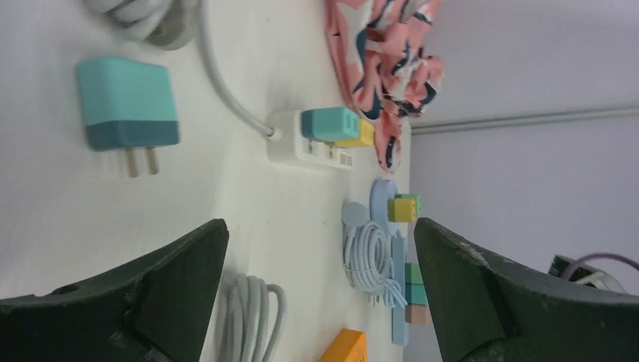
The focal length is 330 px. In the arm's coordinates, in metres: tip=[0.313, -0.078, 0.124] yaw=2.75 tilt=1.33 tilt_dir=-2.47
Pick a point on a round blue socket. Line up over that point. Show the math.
Round blue socket: at (353, 210)
Spot straight below the gripper: (153, 224)
Gap right in the image ≈ 0.304 m
Gap up in the image ≈ 0.021 m
Image right, in the arm's axes = (cos(yaw), sin(yaw)) = (cos(2.75), sin(2.75)) = (-0.924, 0.382)
Image up, in the arm's axes = (-sin(yaw), cos(yaw)) = (-0.382, -0.924)
Move = gap right × image right + gap up × image up = 0.304 × (-0.924, 0.382) + 0.021 × (-0.382, -0.924) = (-0.289, 0.097) m
Target = tip + move = (0.313, -0.078) + (-0.289, 0.097) = (0.024, 0.019) m
Distance to move = √((-0.289)² + 0.097²) = 0.305 m
Lined up before moving (within 0.02 m)? 0.305 ≥ 0.02, so no
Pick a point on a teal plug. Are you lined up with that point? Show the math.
Teal plug: at (129, 115)
Spot straight below the gripper: (153, 224)
Gap right in the image ≈ -0.038 m
Gap up in the image ≈ 0.055 m
Image right, in the arm's axes = (cos(yaw), sin(yaw)) = (cos(2.75), sin(2.75)) = (-0.924, 0.382)
Image up, in the arm's axes = (-sin(yaw), cos(yaw)) = (-0.382, -0.924)
Move = gap right × image right + gap up × image up = -0.038 × (-0.924, 0.382) + 0.055 × (-0.382, -0.924) = (0.014, -0.065) m
Target = tip + move = (0.313, -0.078) + (0.014, -0.065) = (0.327, -0.143) m
Distance to move = √(0.014² + (-0.065)²) = 0.066 m
Lined up (within 0.02 m)? 0.066 ≥ 0.02, so no
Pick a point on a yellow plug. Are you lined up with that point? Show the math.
Yellow plug: at (365, 139)
Spot straight below the gripper: (153, 224)
Gap right in the image ≈ 0.192 m
Gap up in the image ≈ 0.091 m
Image right, in the arm's axes = (cos(yaw), sin(yaw)) = (cos(2.75), sin(2.75)) = (-0.924, 0.382)
Image up, in the arm's axes = (-sin(yaw), cos(yaw)) = (-0.382, -0.924)
Move = gap right × image right + gap up × image up = 0.192 × (-0.924, 0.382) + 0.091 × (-0.382, -0.924) = (-0.212, -0.011) m
Target = tip + move = (0.313, -0.078) + (-0.212, -0.011) = (0.101, -0.089) m
Distance to move = √((-0.212)² + (-0.011)²) = 0.212 m
Lined up (within 0.02 m)? 0.212 ≥ 0.02, so no
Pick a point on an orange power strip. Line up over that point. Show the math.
Orange power strip: at (344, 346)
Spot straight below the gripper: (153, 224)
Gap right in the image ≈ 0.276 m
Gap up in the image ≈ -0.157 m
Image right, in the arm's axes = (cos(yaw), sin(yaw)) = (cos(2.75), sin(2.75)) = (-0.924, 0.382)
Image up, in the arm's axes = (-sin(yaw), cos(yaw)) = (-0.382, -0.924)
Move = gap right × image right + gap up × image up = 0.276 × (-0.924, 0.382) + (-0.157) × (-0.382, -0.924) = (-0.195, 0.251) m
Target = tip + move = (0.313, -0.078) + (-0.195, 0.251) = (0.118, 0.173) m
Distance to move = √((-0.195)² + 0.251²) = 0.318 m
Lined up before moving (within 0.02 m)? 0.318 ≥ 0.02, so no
